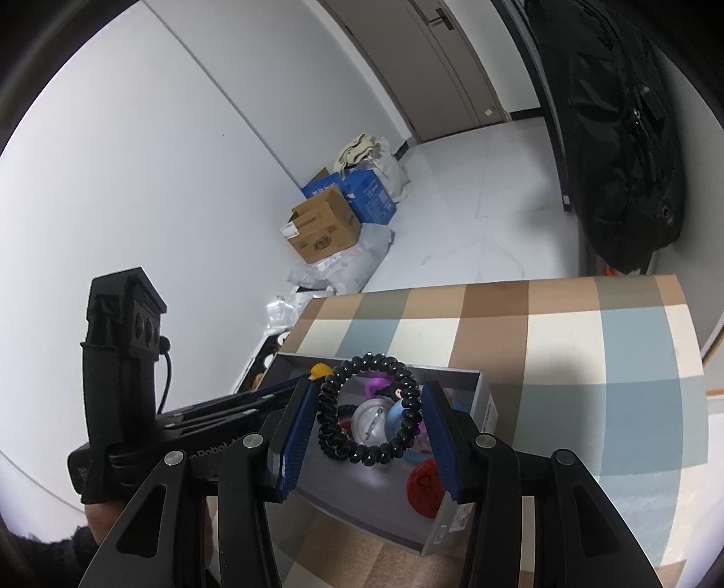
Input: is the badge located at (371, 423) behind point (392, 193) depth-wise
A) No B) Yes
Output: A
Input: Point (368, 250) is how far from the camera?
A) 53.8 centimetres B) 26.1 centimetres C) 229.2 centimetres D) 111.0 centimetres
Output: D
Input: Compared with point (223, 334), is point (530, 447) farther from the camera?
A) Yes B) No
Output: B
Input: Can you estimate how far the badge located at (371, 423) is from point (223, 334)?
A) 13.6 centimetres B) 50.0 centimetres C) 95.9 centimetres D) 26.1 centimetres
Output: C
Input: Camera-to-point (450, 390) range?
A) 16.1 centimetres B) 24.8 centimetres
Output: A
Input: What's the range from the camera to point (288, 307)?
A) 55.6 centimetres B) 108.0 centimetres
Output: B
